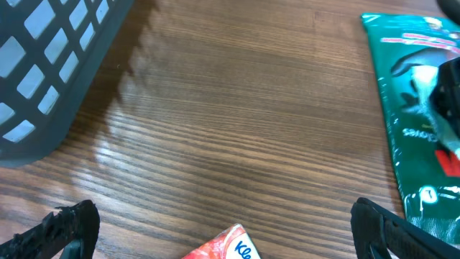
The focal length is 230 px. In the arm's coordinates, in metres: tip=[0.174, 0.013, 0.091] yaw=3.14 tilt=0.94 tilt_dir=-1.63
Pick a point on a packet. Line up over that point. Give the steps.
Packet: pixel (414, 42)
Where the gripper would land: (219, 230)
Gap right in the image ~ 0.244 m
Gap up in the image ~ 0.226 m
Image right, in the arm's axes = (cos(yaw), sin(yaw)) = (cos(3.14), sin(3.14)) = (-1.000, 0.002)
Image up, in the arm's axes = (-sin(yaw), cos(yaw)) = (-0.002, -1.000)
Move = gap right * image right + gap up * image up = 0.244 * (-1.000, 0.002) + 0.226 * (-0.002, -1.000) = (-0.244, -0.226) m
Goal = tip + move = (0.174, 0.013) + (-0.244, -0.226) = (-0.070, -0.213) m
Distance to move = sqrt((-0.244)**2 + (-0.226)**2) = 0.333 m
Lined up before the move (within 0.02 m)? 0.333 >= 0.02, so no
